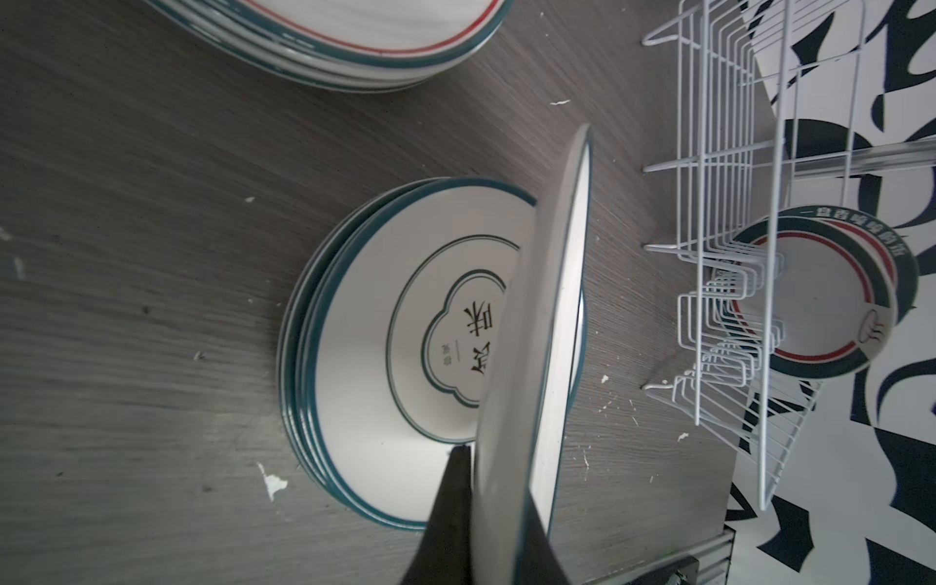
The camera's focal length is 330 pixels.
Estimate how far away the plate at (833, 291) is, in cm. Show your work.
Real span ≈ 14.8 cm
Opposite edges: (831, 377), (839, 230)
Span in the image = √((839 - 831)² + (377 - 230)²) = 147 px
Distance = focal length · real span / span in the image = 330 · 14.8 / 147 = 33.2 cm
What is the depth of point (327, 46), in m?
0.11
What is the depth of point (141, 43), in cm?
11.9
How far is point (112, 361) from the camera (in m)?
0.12
